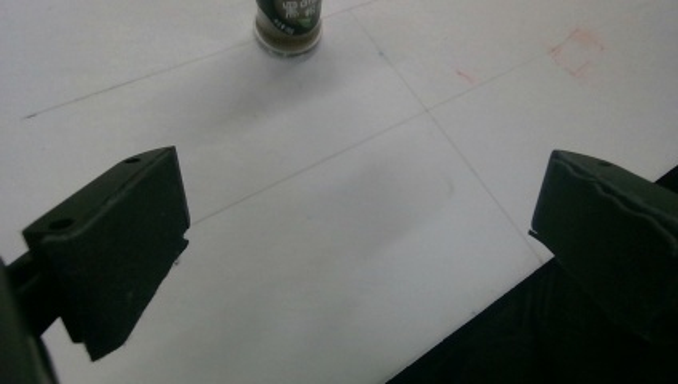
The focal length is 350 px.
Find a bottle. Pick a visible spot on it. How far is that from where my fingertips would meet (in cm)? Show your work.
Where the fingertips would meet: pixel (354, 177), depth ~ 10.8 cm
Bottle: pixel (288, 23), depth ~ 19.1 cm
Forward = object depth - fingertip depth = 19.1 - 10.8 = 8.3 cm
Right of the fingertips ~ -3.3 cm
Down from the fingertips ~ -8.9 cm
Total distance = sqrt(forward**2 + right**2 + down**2) = sqrt(8.3**2 + (-3.3)**2 + (-8.9)**2) = 12.6 cm
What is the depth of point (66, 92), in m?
0.184
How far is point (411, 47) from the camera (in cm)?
23.0
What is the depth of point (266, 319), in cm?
15.5
